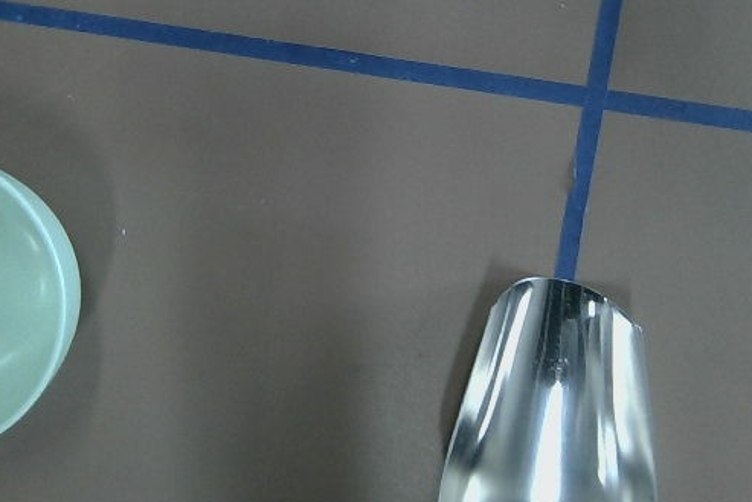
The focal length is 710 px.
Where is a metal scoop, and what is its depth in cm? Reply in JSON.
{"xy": [549, 453], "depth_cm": 32.6}
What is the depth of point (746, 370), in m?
0.342
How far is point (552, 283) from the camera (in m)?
0.337
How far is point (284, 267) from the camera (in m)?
0.353
